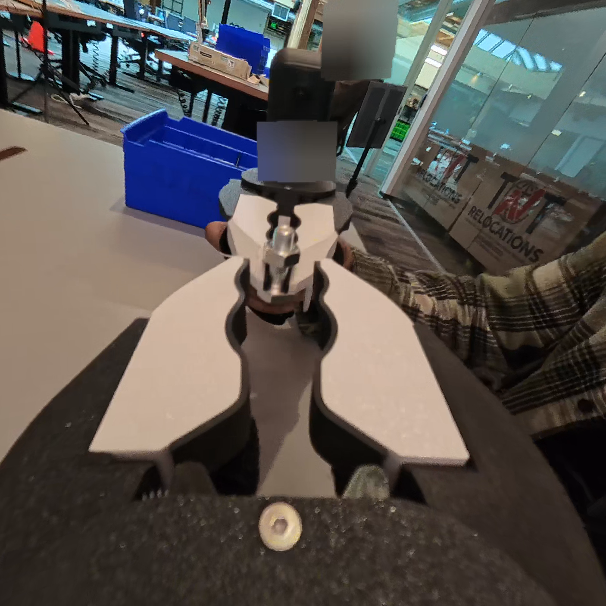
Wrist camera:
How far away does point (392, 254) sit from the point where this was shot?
287.5 cm

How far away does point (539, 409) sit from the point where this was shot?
36.8 cm

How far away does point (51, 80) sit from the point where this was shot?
306.9 cm

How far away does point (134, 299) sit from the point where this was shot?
33.3 cm

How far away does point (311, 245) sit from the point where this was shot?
18.9 cm

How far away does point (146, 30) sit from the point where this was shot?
387.9 cm

